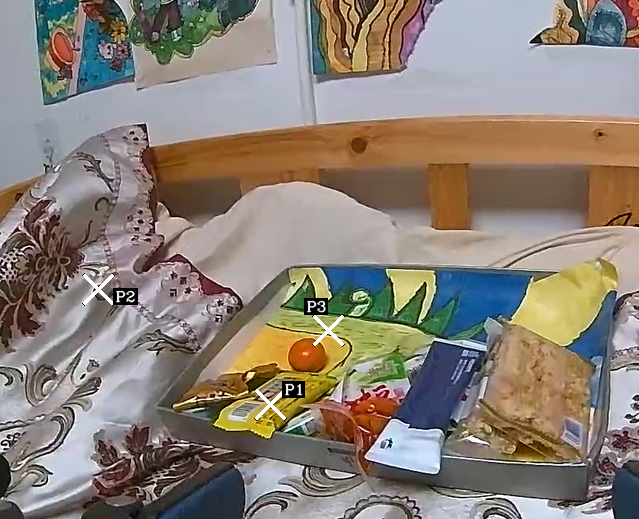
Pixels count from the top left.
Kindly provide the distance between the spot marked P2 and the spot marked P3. 26.6 centimetres.
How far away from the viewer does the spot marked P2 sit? 61.2 centimetres.
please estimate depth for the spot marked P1 42.8 centimetres.
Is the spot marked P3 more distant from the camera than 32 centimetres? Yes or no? Yes.
